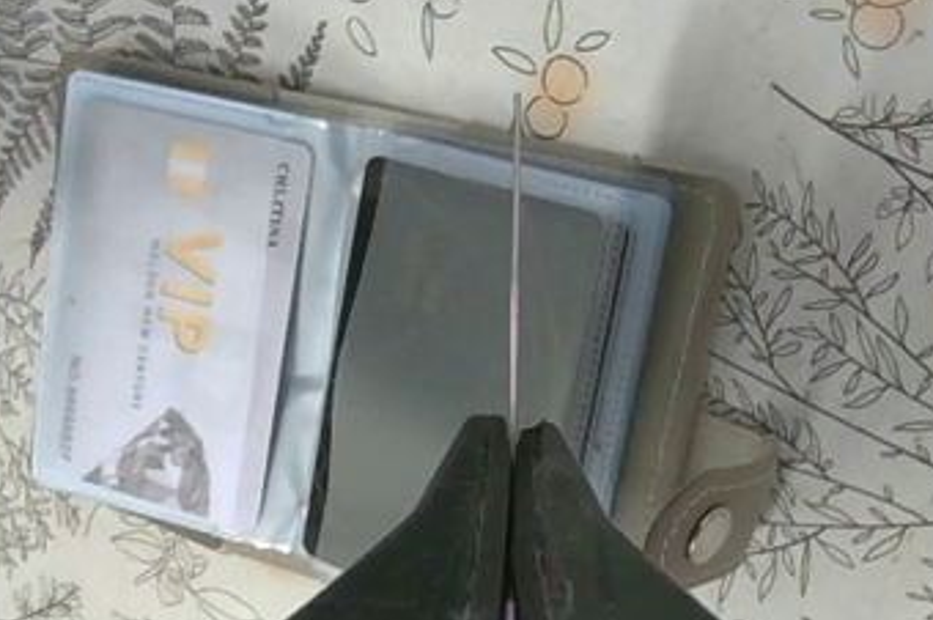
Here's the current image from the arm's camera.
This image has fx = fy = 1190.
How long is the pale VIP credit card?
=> 8.7cm.
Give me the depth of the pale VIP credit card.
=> 24.9cm.
